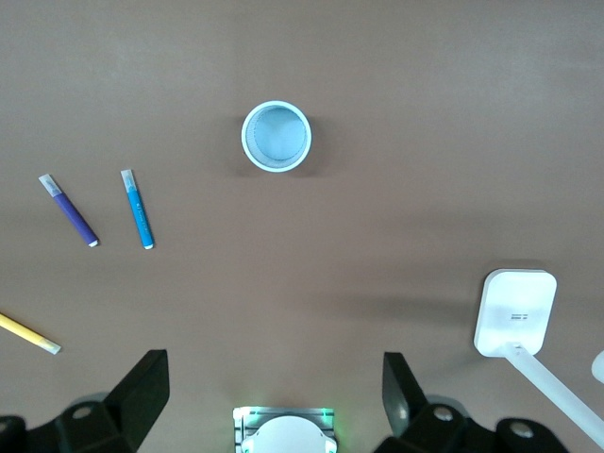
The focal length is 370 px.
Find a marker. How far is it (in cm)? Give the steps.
Pixel: (59, 197)
Edge pixels: (43, 175), (96, 245)
Apparent size = sqrt((96 - 43)^2 + (245 - 175)^2) = 88 px
Physical size ≈ 13.5 cm
Depth = focal length * physical size / apparent size = 370 * 13.5 / 88 = 56.8 cm
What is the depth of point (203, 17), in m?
0.518
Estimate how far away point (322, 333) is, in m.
0.664
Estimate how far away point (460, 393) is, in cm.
70.2
